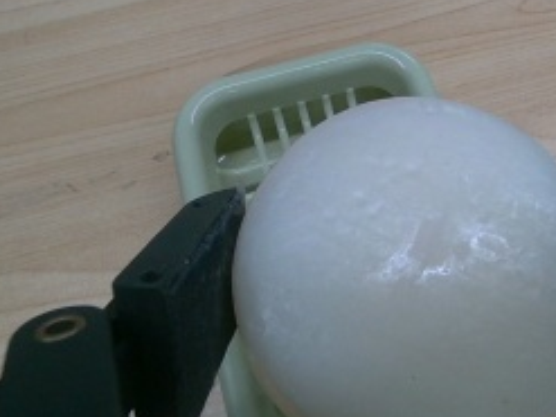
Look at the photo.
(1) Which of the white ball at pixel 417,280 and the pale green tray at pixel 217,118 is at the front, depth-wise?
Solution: Going with the white ball.
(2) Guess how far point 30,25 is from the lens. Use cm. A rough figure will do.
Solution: Roughly 22 cm.
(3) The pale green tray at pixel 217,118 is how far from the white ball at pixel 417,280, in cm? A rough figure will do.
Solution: Around 11 cm.
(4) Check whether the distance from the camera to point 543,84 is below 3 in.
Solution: nope
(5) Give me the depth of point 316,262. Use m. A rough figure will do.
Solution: The depth is 0.07 m.
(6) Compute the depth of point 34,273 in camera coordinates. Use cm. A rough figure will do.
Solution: The depth is 19 cm.
